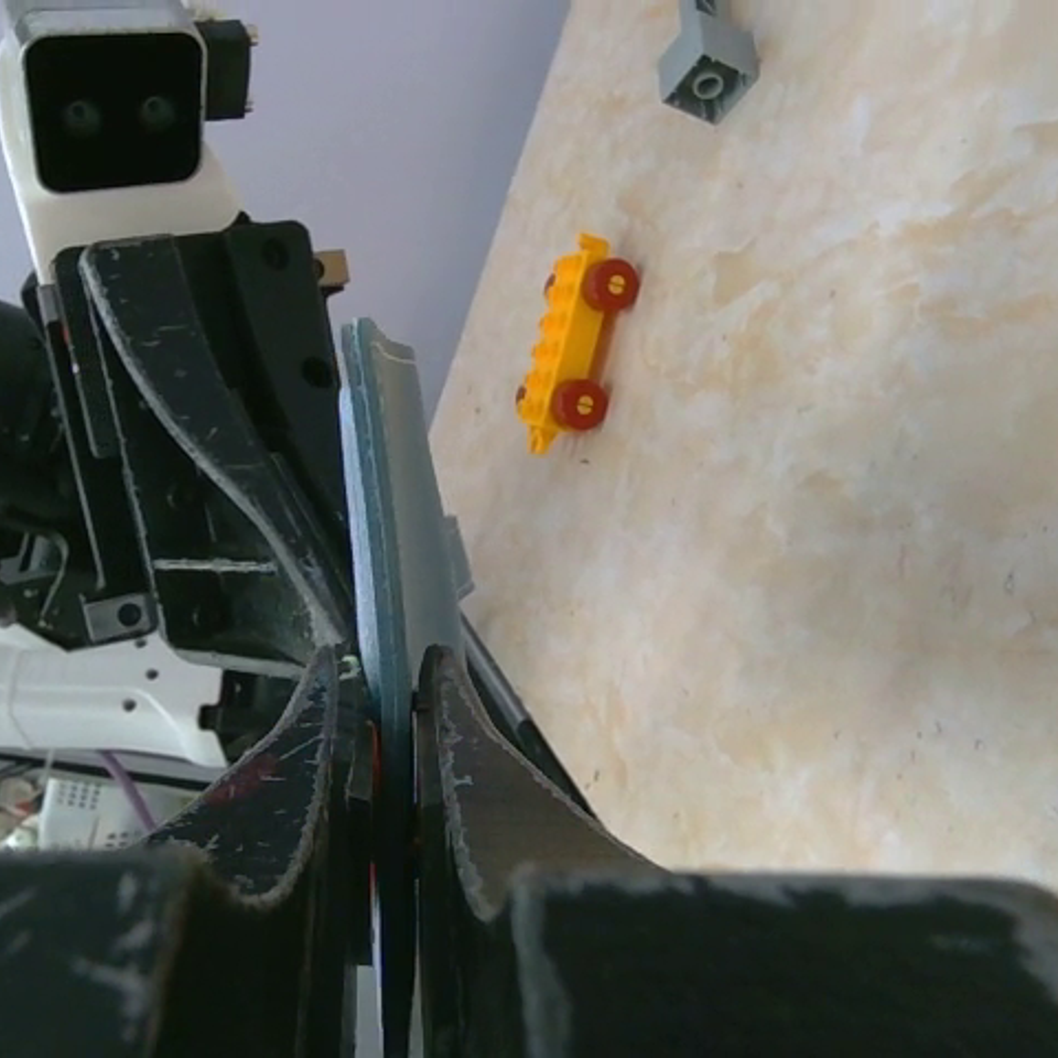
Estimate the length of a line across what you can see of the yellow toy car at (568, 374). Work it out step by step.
Real size: about 11.5 cm
Edges: (548, 450), (604, 241)
Size in the image = sqrt((604 - 548)^2 + (450 - 241)^2) = 216 px
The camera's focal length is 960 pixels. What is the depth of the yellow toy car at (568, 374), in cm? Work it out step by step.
Distance = focal length * real size / size in the image = 960 * 11.5 / 216 = 51.1 cm
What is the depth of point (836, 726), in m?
0.315
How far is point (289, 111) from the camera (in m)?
0.695
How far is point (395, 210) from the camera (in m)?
0.739
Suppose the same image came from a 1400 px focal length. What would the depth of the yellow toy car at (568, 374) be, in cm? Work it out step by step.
Distance = focal length * real size / size in the image = 1400 * 11.5 / 216 = 74.5 cm
